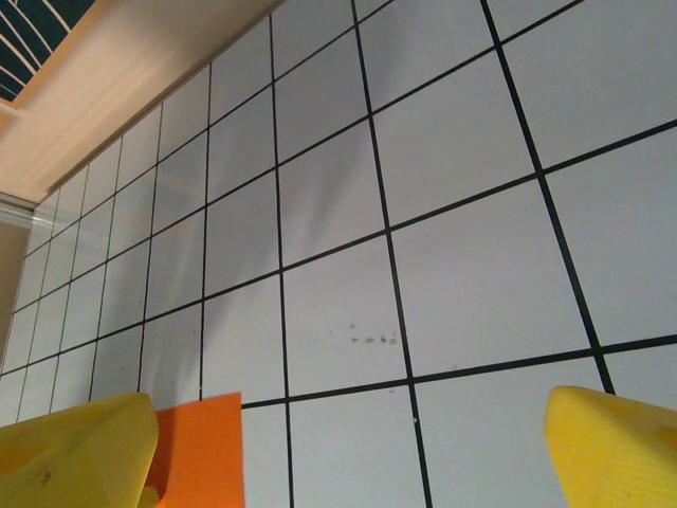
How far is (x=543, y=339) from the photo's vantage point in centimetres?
21.3

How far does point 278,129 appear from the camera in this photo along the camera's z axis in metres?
0.39

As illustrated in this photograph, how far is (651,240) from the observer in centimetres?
19.7

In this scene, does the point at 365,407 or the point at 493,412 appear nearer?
the point at 493,412

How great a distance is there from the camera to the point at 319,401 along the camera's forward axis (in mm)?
283

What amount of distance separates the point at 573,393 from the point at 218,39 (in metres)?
0.55

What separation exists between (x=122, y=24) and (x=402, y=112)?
0.39 metres

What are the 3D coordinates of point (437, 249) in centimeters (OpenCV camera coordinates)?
(6.2, -0.6, 26.1)

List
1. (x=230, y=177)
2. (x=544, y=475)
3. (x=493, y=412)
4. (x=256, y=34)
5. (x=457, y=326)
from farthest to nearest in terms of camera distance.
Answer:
(x=256, y=34) → (x=230, y=177) → (x=457, y=326) → (x=493, y=412) → (x=544, y=475)

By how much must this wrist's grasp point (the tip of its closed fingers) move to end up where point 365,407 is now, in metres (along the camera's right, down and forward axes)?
(0.015, 0.060, 0.169)

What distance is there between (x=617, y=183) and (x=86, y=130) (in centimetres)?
69.6

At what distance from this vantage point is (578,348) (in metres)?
0.20

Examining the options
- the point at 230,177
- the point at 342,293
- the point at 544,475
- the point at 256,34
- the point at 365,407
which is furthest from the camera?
the point at 256,34

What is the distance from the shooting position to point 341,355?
283 millimetres

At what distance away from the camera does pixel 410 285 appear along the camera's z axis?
26.6cm

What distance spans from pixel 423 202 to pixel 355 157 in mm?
75

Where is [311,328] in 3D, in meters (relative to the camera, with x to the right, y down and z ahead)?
(-0.019, 0.051, 0.304)

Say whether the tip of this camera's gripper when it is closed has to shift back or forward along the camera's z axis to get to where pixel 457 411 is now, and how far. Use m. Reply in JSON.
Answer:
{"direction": "forward", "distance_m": 0.136}

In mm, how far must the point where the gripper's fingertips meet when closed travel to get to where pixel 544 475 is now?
158

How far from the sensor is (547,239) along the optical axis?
0.735ft

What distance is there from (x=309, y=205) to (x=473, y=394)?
188 millimetres

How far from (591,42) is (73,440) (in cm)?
29.7

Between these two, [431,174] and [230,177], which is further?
[230,177]

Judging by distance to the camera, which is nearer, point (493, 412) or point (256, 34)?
point (493, 412)

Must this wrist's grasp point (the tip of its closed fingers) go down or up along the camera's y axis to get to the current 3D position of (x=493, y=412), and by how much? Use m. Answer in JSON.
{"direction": "down", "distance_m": 0.046}

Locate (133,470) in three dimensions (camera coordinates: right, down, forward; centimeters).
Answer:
(-4.2, 4.4, 8.6)

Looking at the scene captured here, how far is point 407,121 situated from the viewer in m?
0.30
